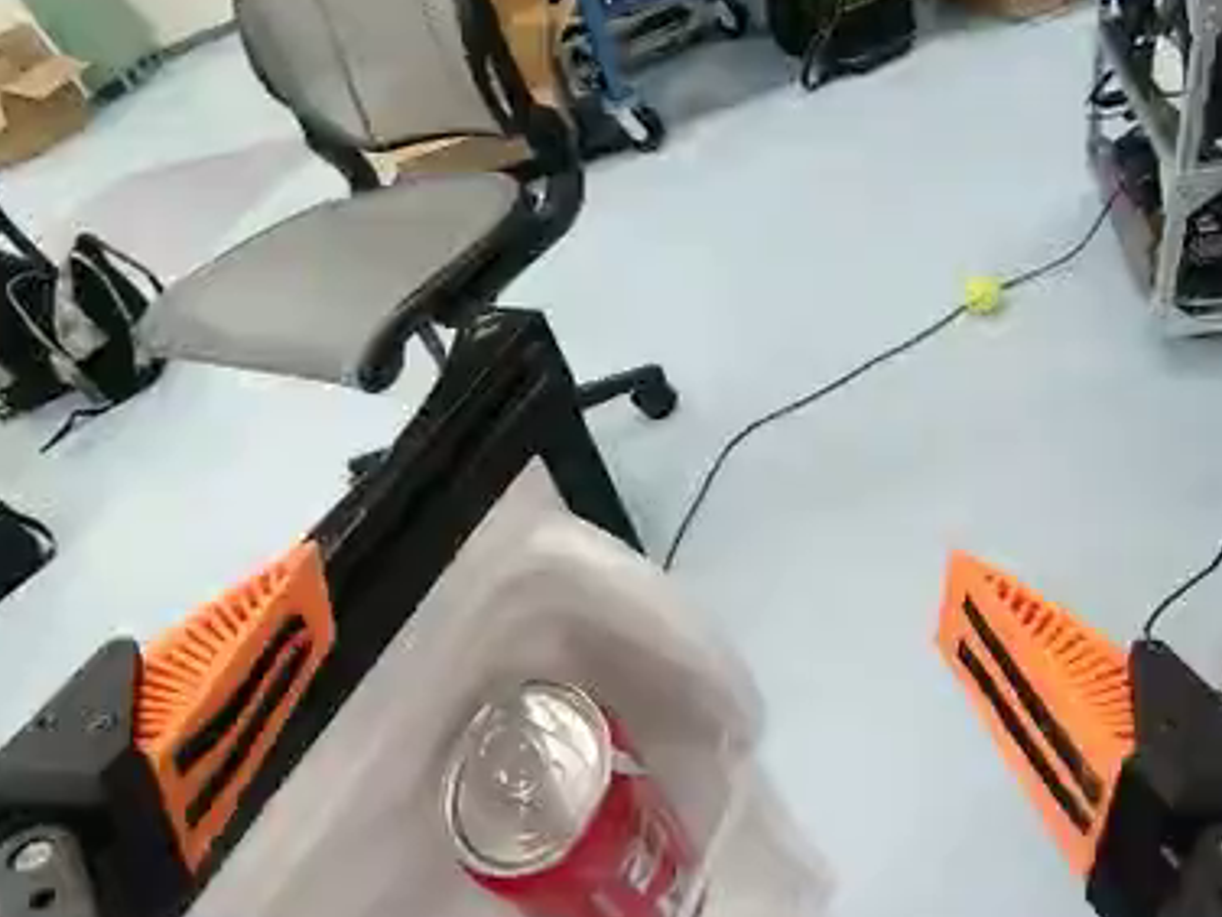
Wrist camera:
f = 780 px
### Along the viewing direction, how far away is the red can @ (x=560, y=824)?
20.9 cm.

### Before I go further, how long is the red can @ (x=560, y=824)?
Looks like 8.7 cm.

